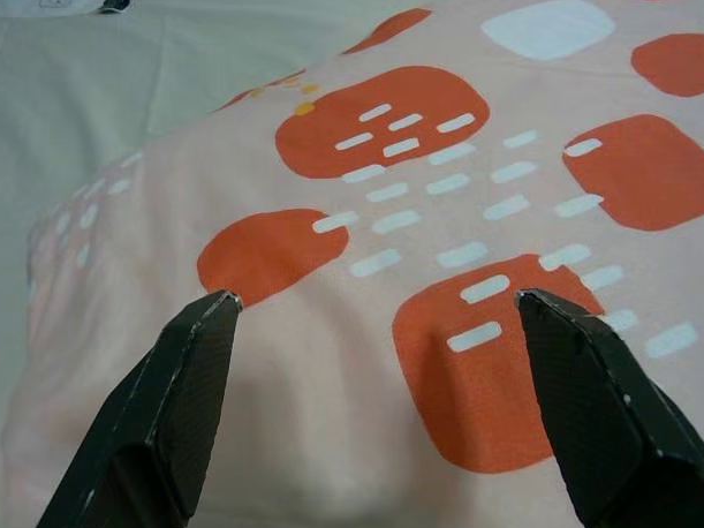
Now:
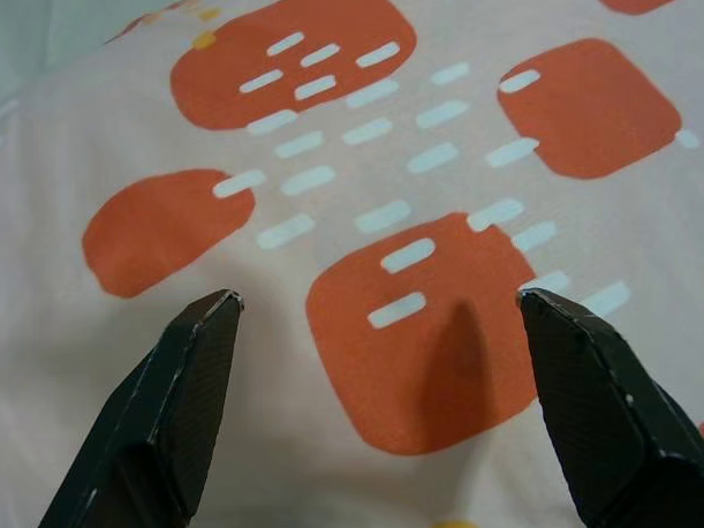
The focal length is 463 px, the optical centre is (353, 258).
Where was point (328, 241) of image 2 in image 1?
[413, 273]
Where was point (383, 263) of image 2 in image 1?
[462, 294]
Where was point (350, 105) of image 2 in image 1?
[432, 162]
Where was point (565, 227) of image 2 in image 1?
[631, 271]
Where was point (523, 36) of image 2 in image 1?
[585, 111]
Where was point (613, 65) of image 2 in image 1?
[668, 136]
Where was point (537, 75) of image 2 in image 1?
[599, 143]
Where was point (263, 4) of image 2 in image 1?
[355, 81]
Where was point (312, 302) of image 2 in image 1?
[398, 326]
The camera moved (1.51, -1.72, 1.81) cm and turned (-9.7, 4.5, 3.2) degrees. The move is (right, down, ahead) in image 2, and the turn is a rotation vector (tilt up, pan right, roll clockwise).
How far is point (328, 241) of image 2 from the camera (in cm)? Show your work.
In image 1: (413, 273)
Lens distortion: small
Without the rotation = (413, 273) rotated by (9.7, -4.5, -3.2) degrees = (375, 192)
Disparity in y = 192 − 241 = -49 px
Pixels from centre = 192 − 258 = -66 px
Depth = (focal length × move down − pixels from centre × move ahead) / disparity = (463 × (-1.72) − (-66) × 1.81) / (-49) = (-796.36 − (-119.46)) / (-49) = -676.9 / (-49) = 13.8 cm
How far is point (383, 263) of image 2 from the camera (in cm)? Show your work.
In image 1: (462, 294)
Lens distortion: small
Without the rotation = (462, 294) rotated by (9.7, -4.5, -3.2) degrees = (424, 210)
Disparity in y = 210 − 263 = -53 px
Pixels from centre = 210 − 258 = -48 px
Depth = (focal length × move down − pixels from centre × move ahead) / disparity = (463 × (-1.72) − (-48) × 1.81) / (-53) = (-796.36 − (-86.88)) / (-53) = -709.48 / (-53) = 13.4 cm
